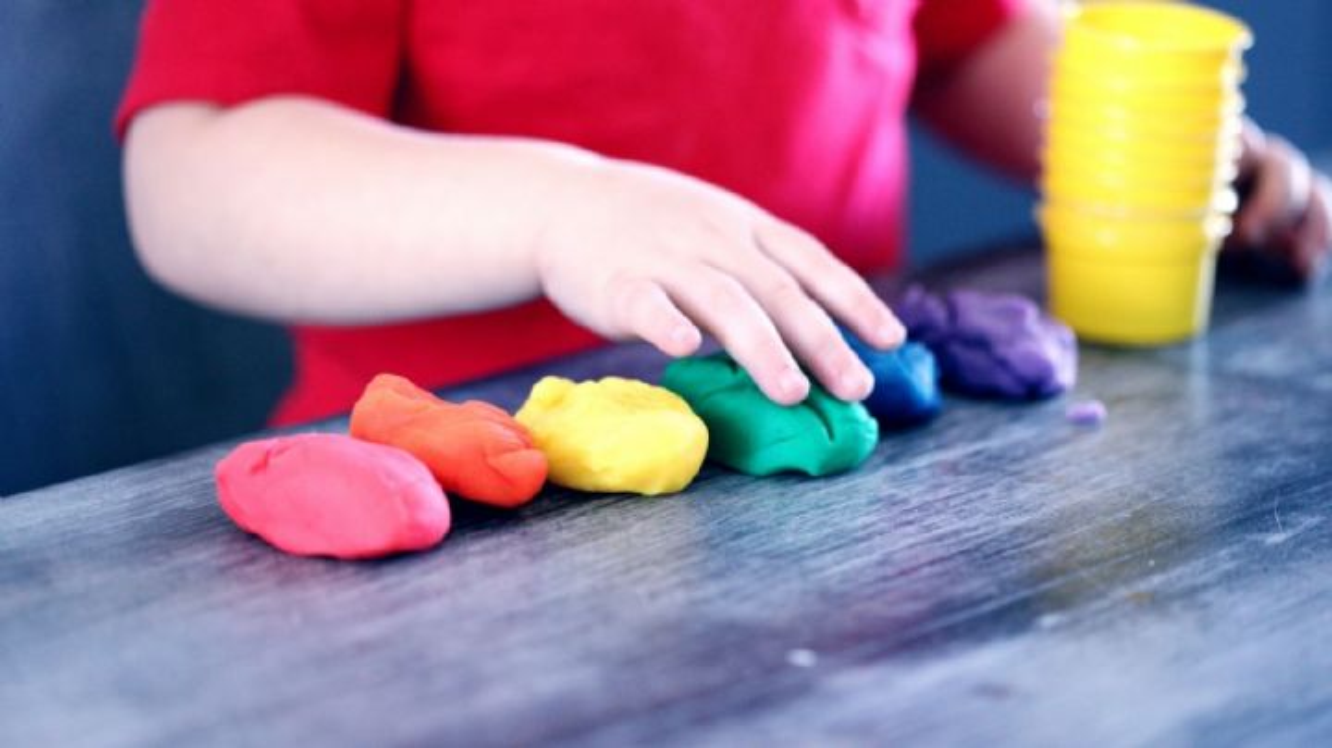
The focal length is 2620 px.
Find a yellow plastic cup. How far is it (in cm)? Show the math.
Pixel: (1147, 71)
Edges: (1055, 62), (1244, 80)
Apparent size = √((1244 - 1055)² + (80 - 62)²) = 190 px
Actual size ≈ 6.2 cm
Depth = focal length × actual size / apparent size = 2620 × 6.2 / 190 = 85.5 cm
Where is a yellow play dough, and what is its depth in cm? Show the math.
Pixel: (615, 436)
Edges: (517, 415), (703, 454)
Apparent size = √((703 - 517)² + (454 - 415)²) = 190 px
Actual size ≈ 5.3 cm
Depth = focal length × actual size / apparent size = 2620 × 5.3 / 190 = 73.1 cm
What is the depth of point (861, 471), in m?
0.75
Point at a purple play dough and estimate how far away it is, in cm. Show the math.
Pixel: (992, 343)
Edges: (894, 308), (1075, 373)
Apparent size = √((1075 - 894)² + (373 - 308)²) = 192 px
Actual size ≈ 6.0 cm
Depth = focal length × actual size / apparent size = 2620 × 6.0 / 192 = 81.9 cm
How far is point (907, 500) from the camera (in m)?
0.73
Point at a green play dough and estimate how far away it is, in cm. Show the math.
Pixel: (770, 423)
Edges: (663, 384), (868, 456)
Apparent size = √((868 - 663)² + (456 - 384)²) = 217 px
Actual size ≈ 6.2 cm
Depth = focal length × actual size / apparent size = 2620 × 6.2 / 217 = 74.9 cm
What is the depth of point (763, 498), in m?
0.73
